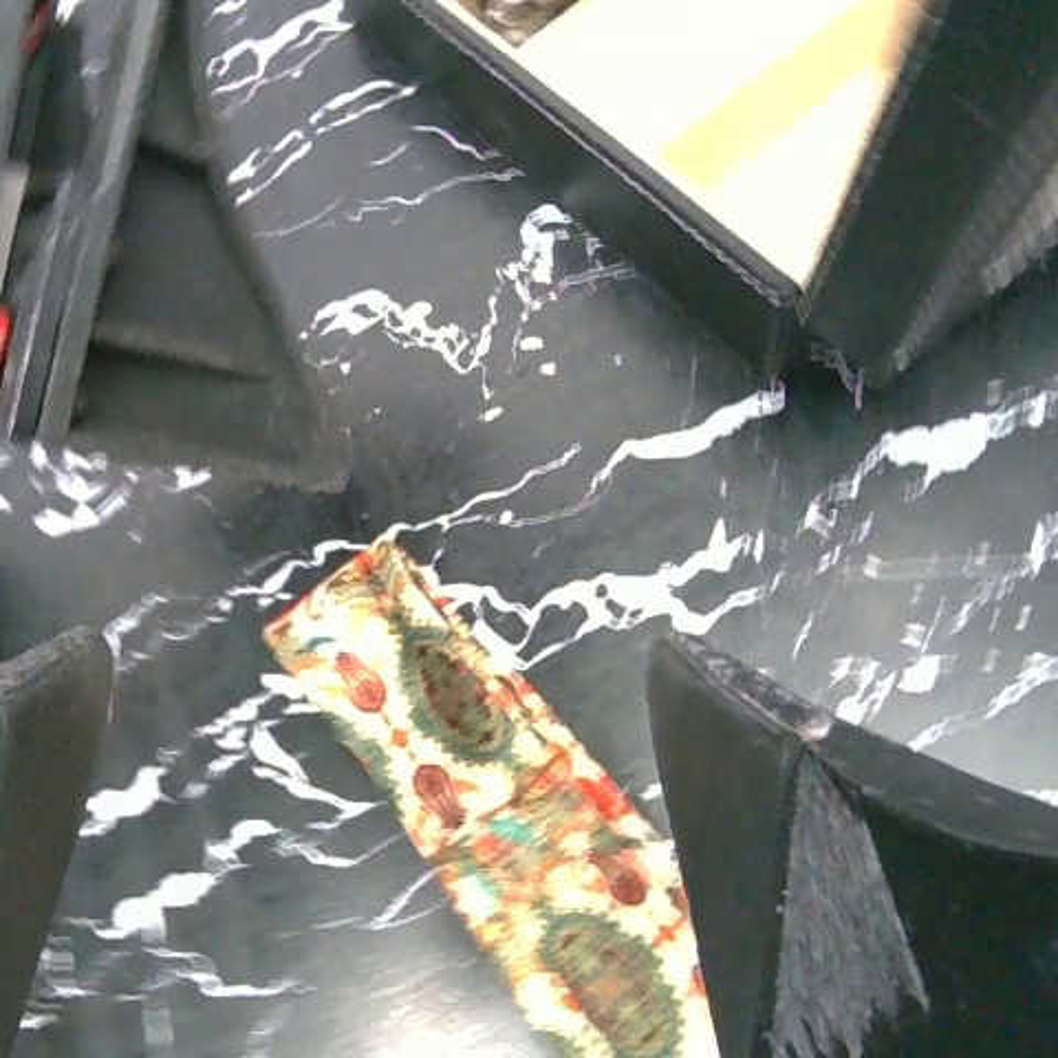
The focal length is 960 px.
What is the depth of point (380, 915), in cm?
26.4
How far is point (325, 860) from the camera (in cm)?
27.3
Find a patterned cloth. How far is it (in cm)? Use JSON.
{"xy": [549, 858], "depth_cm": 24.9}
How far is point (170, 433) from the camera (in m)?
0.207
